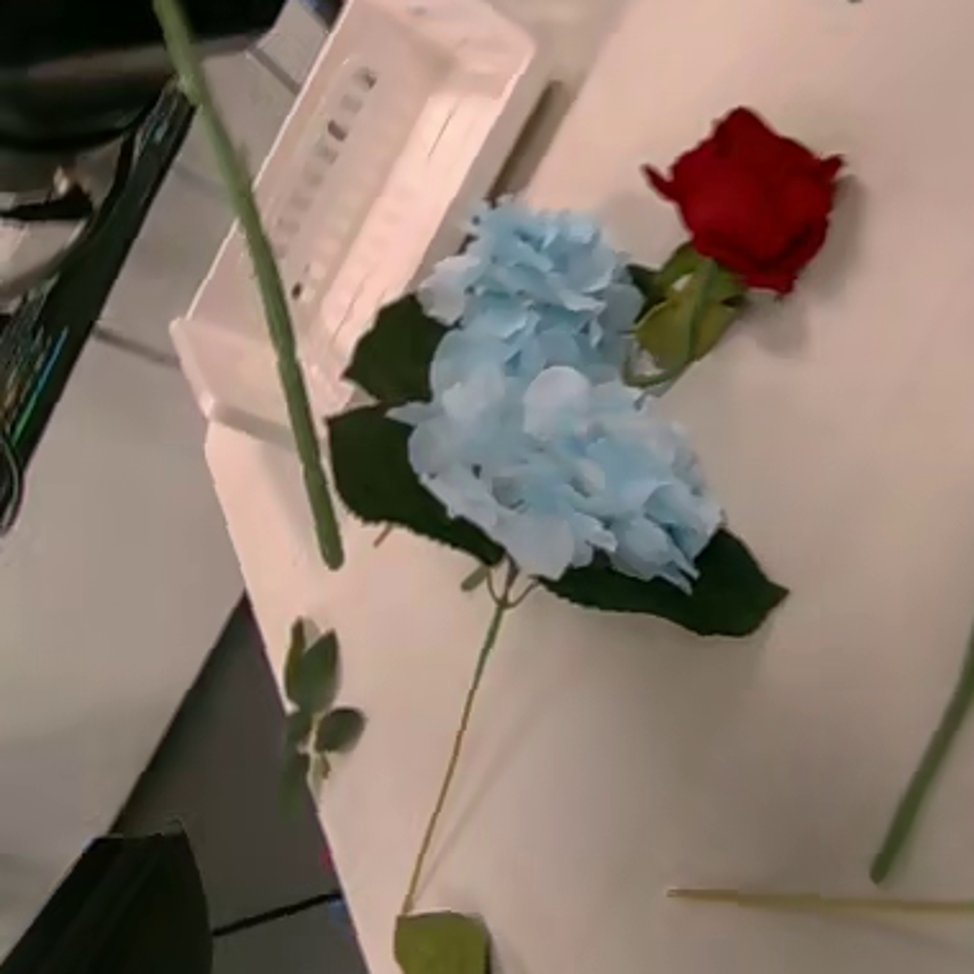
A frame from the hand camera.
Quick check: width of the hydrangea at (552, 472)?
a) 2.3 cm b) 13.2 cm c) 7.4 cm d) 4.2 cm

b

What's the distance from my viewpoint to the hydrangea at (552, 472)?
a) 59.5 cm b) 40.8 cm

b

